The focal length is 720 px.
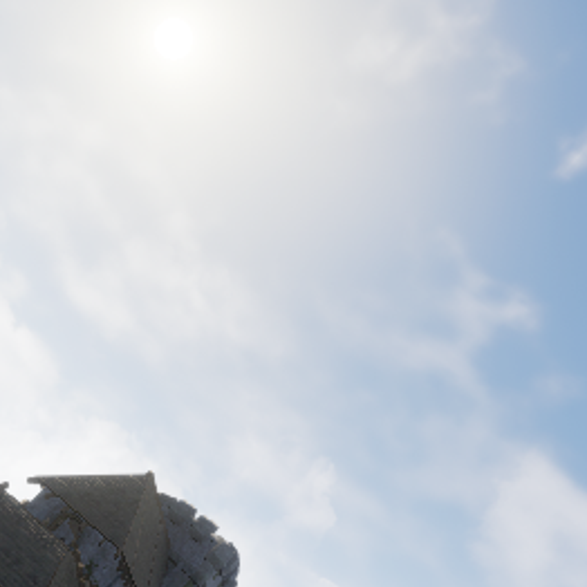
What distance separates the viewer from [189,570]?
168ft

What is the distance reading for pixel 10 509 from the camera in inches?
1199

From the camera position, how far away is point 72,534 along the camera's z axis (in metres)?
44.1

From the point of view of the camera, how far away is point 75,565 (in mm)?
30862

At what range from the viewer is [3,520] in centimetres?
2970

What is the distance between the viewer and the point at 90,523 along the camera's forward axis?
124 feet

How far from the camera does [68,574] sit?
29933mm
